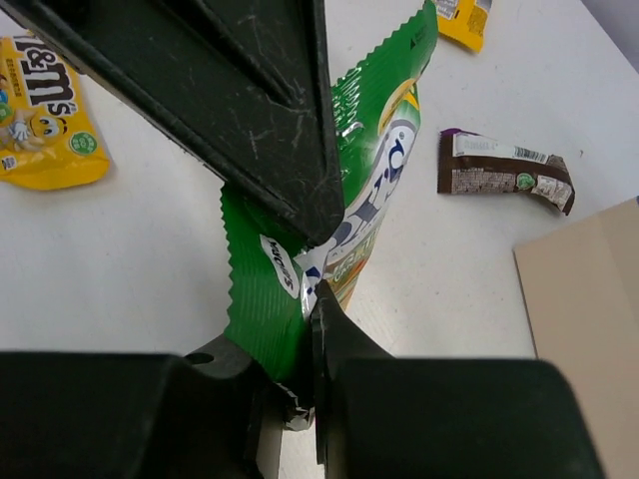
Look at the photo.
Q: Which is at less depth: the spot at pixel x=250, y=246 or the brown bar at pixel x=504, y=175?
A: spot at pixel x=250, y=246
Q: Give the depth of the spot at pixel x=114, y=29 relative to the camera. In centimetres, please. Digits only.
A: 7.0
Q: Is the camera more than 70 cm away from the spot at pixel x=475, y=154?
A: no
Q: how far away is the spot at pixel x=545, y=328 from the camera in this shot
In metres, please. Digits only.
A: 0.299
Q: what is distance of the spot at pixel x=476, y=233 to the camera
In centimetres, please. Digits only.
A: 33.3
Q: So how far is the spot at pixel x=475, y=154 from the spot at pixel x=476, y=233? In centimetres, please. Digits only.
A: 6.8
